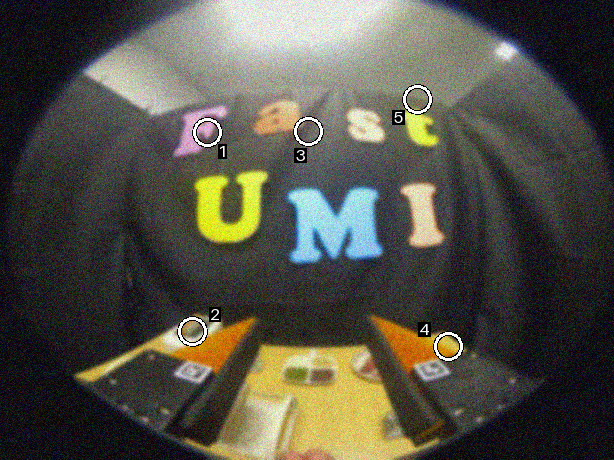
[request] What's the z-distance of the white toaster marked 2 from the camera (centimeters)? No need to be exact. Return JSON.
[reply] {"result_cm": 47}
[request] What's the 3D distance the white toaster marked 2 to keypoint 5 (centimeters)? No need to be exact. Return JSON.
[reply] {"result_cm": 161}
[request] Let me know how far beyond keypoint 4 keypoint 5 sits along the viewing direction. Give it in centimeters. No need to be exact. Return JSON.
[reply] {"result_cm": 36}
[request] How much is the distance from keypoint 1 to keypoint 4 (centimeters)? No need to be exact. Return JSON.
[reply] {"result_cm": 144}
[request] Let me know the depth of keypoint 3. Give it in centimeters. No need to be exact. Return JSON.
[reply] {"result_cm": 83}
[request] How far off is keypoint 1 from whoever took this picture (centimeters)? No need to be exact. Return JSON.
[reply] {"result_cm": 82}
